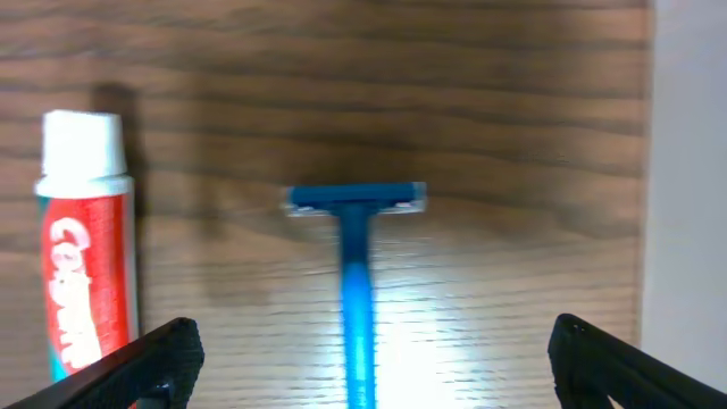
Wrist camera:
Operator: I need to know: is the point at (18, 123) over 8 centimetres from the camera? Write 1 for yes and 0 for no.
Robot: 1
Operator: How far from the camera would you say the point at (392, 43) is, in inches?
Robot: 4.5 inches
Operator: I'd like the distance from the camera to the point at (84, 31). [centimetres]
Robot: 11.5 centimetres
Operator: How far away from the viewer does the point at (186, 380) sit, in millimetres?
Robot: 89 millimetres
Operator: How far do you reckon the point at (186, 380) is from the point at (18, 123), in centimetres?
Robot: 10.3 centimetres
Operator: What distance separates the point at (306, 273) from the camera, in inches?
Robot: 5.0 inches
